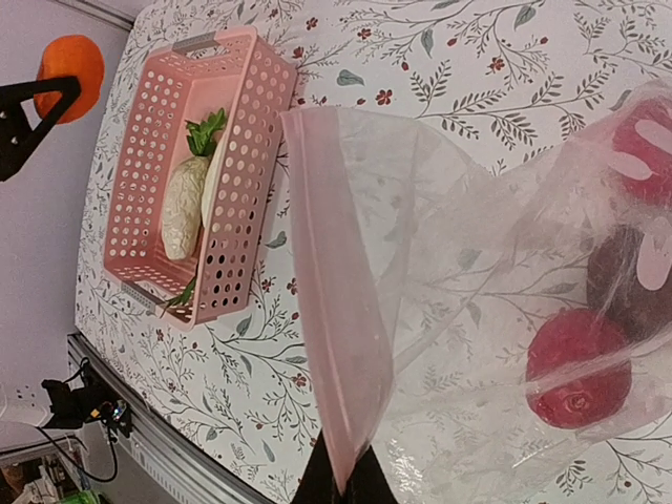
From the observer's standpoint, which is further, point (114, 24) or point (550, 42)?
point (114, 24)

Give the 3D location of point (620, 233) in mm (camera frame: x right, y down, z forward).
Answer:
(216, -13, 215)

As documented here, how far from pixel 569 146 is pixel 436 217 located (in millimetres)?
126

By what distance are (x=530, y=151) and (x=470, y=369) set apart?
0.594ft

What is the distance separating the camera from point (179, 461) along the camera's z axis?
17.73 inches

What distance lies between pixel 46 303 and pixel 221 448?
554mm

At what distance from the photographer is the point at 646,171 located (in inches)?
7.82

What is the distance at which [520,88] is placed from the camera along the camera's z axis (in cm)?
25.0

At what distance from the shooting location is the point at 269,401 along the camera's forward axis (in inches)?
14.34

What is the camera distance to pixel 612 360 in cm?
20.6

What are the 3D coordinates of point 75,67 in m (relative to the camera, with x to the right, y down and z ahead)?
(-0.193, -0.134, 0.190)

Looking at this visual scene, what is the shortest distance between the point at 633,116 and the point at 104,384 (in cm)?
84.2

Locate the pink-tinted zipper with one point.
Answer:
(327, 316)

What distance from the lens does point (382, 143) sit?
303 millimetres

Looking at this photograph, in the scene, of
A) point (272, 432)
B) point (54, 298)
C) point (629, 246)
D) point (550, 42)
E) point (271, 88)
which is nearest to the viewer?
point (629, 246)

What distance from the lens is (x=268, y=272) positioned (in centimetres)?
36.6

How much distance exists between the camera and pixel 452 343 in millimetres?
274
